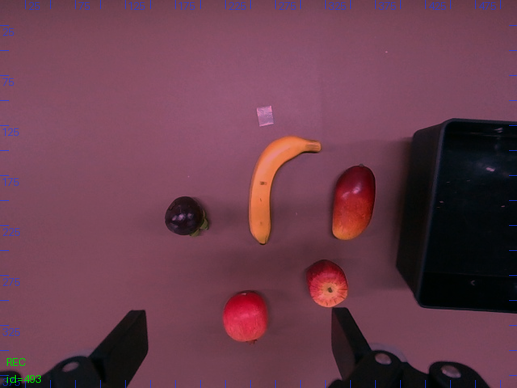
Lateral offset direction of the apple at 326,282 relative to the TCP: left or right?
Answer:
right
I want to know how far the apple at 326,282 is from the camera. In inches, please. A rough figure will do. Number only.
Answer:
20
